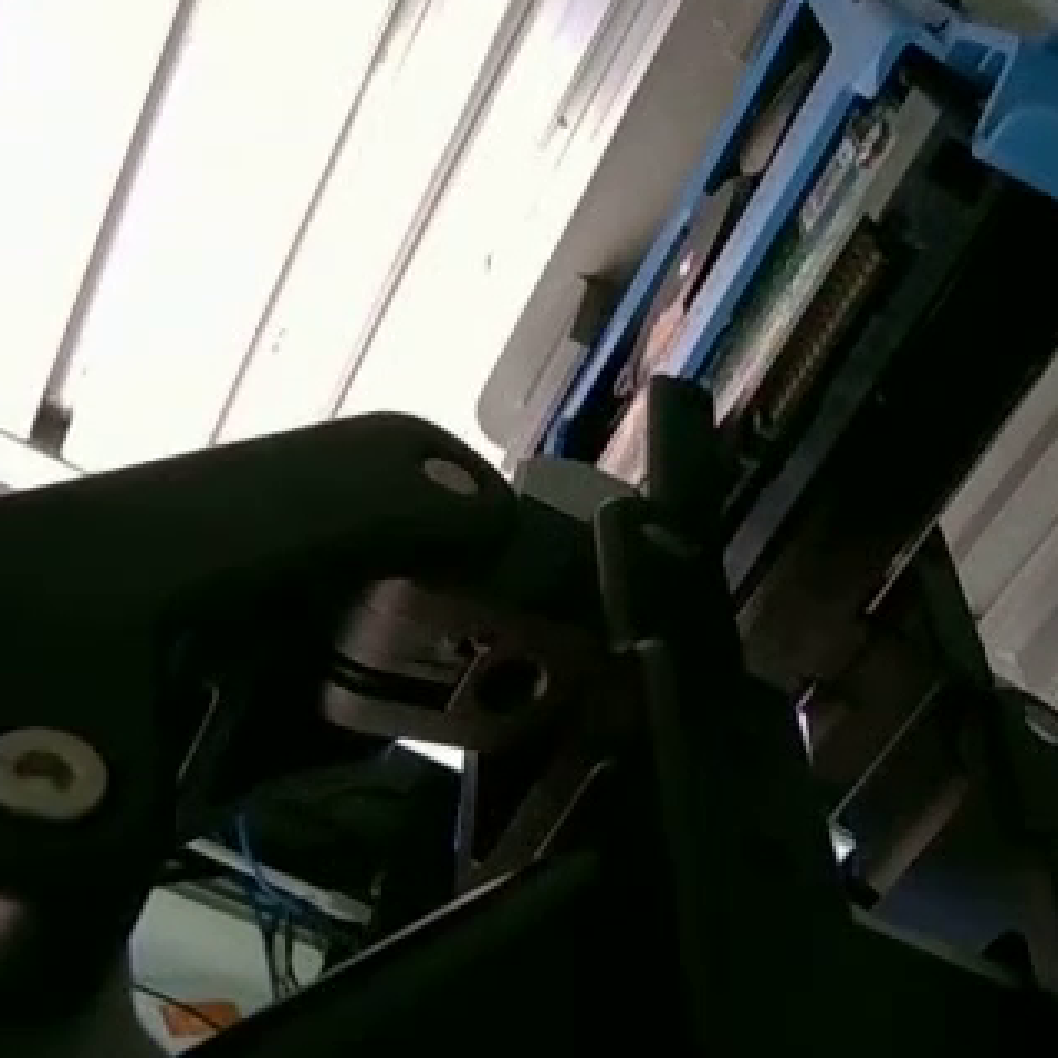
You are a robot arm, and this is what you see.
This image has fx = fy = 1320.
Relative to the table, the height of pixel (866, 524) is 177 mm.
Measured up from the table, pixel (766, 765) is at 221 mm.
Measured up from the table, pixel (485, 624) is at 204 mm.
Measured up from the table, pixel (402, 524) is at 204 mm.
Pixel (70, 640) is 230 mm above the table.
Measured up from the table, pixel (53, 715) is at 236 mm.
